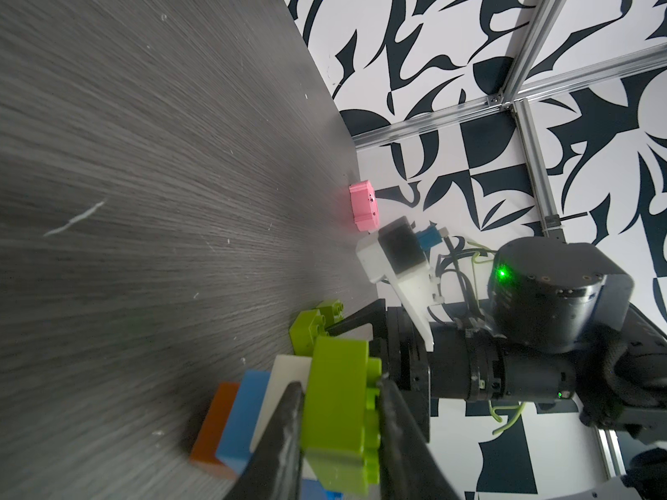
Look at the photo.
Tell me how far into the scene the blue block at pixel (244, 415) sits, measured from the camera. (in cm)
12.1 cm.
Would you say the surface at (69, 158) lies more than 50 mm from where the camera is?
Yes.
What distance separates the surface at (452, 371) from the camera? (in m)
0.211 m.
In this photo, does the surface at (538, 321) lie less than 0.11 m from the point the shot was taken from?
No.
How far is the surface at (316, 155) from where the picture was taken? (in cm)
41.1 cm.
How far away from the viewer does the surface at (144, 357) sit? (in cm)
11.7 cm.
